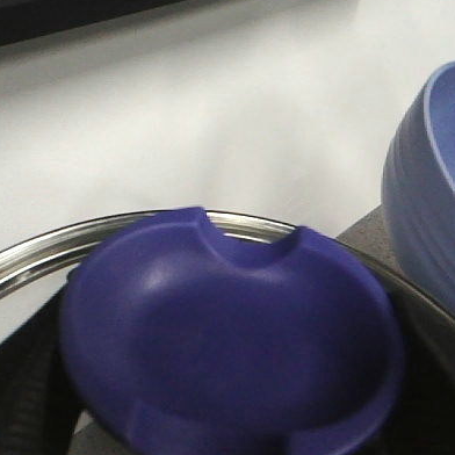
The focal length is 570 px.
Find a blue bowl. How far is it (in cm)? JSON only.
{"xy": [221, 349], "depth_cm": 9.3}
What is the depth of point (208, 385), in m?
0.087
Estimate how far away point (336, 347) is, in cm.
9.3
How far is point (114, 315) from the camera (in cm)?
9.2
